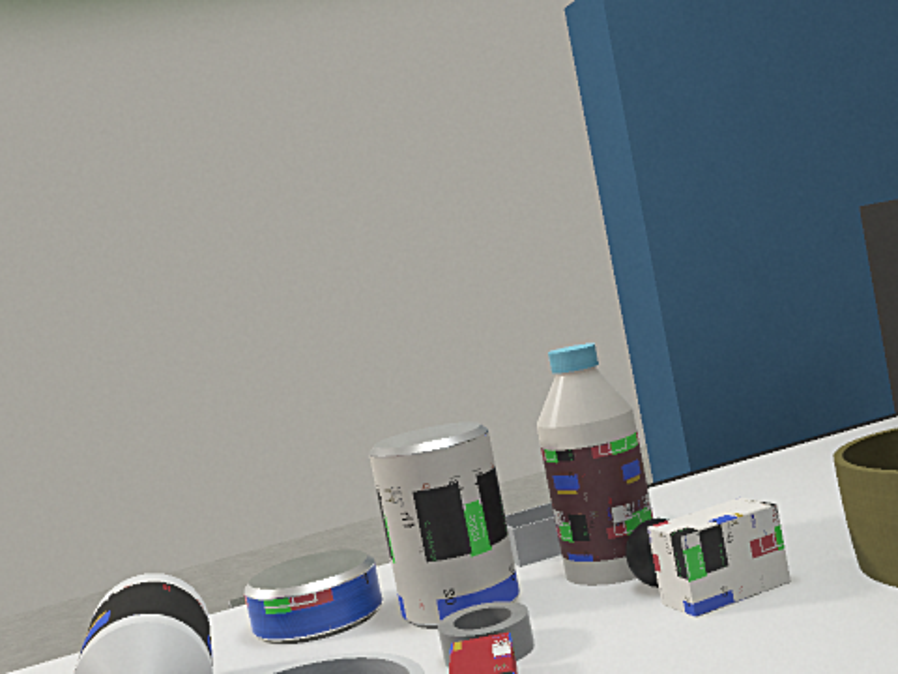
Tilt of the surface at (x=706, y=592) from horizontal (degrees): 90 degrees
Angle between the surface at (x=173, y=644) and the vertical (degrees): 38 degrees
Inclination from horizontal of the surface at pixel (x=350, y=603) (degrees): 90 degrees
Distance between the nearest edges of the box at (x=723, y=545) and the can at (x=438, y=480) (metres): 0.093 metres
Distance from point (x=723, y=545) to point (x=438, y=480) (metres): 0.162 metres
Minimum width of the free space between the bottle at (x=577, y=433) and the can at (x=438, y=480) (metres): 0.032 metres
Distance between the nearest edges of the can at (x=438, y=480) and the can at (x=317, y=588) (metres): 0.020 metres
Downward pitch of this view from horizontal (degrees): 3 degrees
